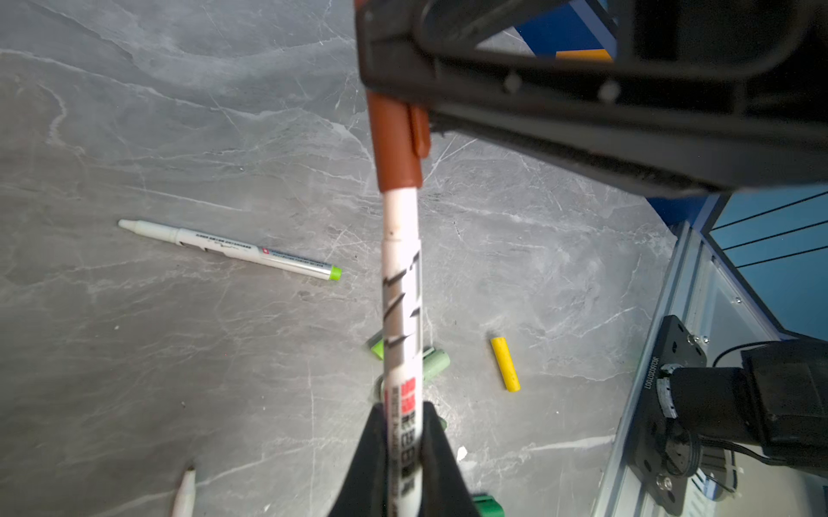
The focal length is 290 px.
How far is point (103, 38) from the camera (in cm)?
19.9
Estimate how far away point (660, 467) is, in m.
0.277
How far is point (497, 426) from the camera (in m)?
0.231
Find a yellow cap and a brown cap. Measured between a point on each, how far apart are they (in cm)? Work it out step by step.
Yellow cap: pixel (505, 364), depth: about 24.1 cm
Brown cap: pixel (399, 139), depth: about 6.5 cm
Offset in the image plane: about 13.9 cm
Depth offset = 24.1 - 6.5 = 17.6 cm
Total distance = sqrt(offset in the image plane^2 + depth offset^2) = sqrt(13.9^2 + 17.6^2) = 22.4 cm
